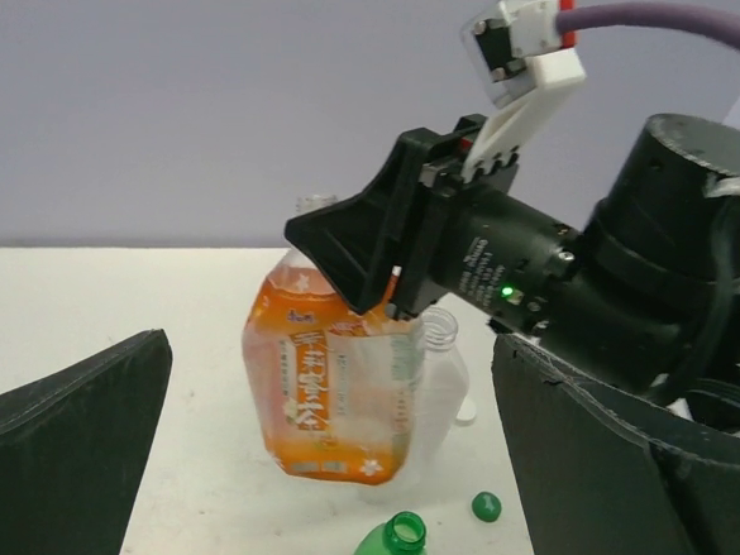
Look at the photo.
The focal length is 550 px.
please estimate depth for pixel (377, 340)
Tell me briefly.
31.8 centimeters.
I need to know: is pixel (654, 267) nearer the camera than pixel (291, 180) is? Return a boolean.
true
Which is closer: pixel (3, 44), pixel (122, 202)? Answer in a sentence.
Pixel (3, 44) is nearer.
At what distance from the camera does pixel (238, 43) appear? Answer in a sentence.
I'd estimate 66.5 centimeters.
Give me the range from the camera to pixel (296, 397). Tell me briefly.
Estimated at 34.6 centimeters.
